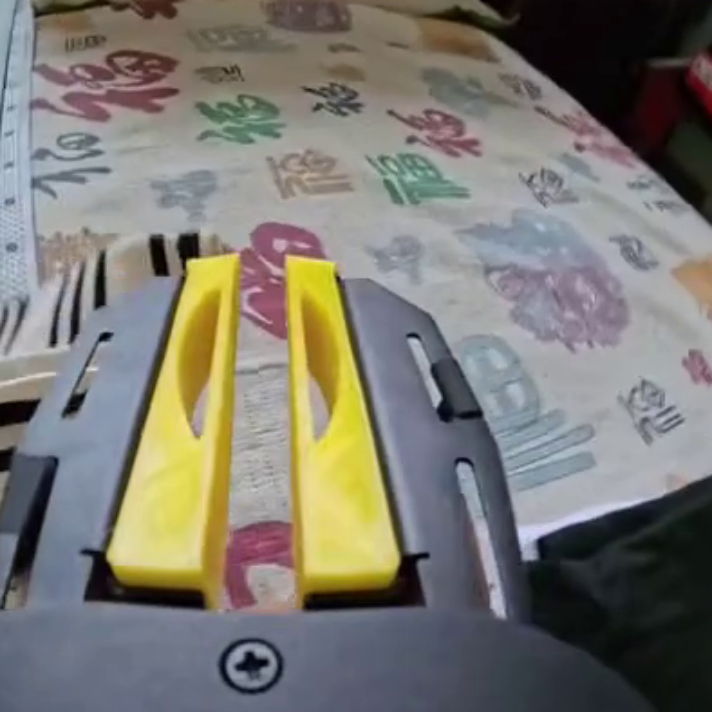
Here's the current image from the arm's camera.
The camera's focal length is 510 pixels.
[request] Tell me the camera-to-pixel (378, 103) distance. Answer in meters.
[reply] Roughly 0.857 m
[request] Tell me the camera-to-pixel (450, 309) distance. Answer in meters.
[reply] Roughly 0.599 m
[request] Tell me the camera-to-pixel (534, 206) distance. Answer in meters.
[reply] Roughly 0.775 m
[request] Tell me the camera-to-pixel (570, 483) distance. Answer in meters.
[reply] Roughly 0.504 m
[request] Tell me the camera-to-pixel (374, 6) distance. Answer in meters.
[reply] Roughly 1.131 m
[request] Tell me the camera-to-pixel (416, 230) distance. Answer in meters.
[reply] Roughly 0.668 m
